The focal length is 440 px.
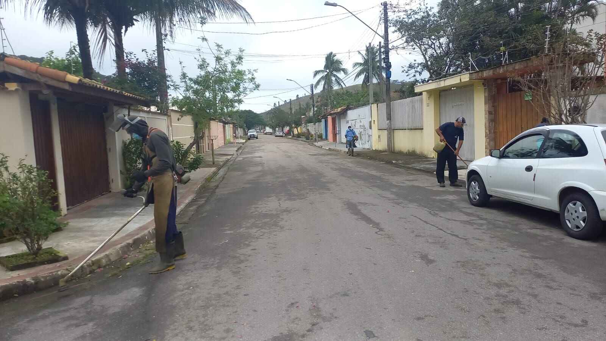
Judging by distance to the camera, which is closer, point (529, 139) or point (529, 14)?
point (529, 139)

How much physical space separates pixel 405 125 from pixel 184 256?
17.8 m

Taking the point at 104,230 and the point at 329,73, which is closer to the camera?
the point at 104,230

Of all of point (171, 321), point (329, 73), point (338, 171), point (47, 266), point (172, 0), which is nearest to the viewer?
point (171, 321)

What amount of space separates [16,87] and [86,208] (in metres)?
2.99

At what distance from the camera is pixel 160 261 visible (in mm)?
5473

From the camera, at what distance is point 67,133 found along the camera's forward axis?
9.05m

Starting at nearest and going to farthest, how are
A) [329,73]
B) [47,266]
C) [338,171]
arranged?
[47,266], [338,171], [329,73]

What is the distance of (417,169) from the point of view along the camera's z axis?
607 inches

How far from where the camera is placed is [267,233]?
693cm

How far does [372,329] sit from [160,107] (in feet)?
42.8

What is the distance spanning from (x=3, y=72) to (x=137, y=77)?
710 cm

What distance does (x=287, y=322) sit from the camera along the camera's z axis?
12.3ft

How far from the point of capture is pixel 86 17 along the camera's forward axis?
11.4m

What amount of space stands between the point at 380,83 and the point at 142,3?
2972 centimetres

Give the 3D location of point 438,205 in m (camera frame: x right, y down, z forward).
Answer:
(2.66, 0.69, 8.62)

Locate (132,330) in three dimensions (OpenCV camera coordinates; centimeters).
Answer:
(-146, 137, 376)

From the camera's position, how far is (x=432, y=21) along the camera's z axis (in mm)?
21938

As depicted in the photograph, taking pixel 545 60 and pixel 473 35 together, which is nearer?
pixel 545 60

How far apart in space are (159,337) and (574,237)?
5450mm

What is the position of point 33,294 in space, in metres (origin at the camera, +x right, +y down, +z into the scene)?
(-3.00, 1.38, 4.89)

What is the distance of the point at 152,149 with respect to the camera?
5.46 metres

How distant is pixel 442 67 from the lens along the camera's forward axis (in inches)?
901
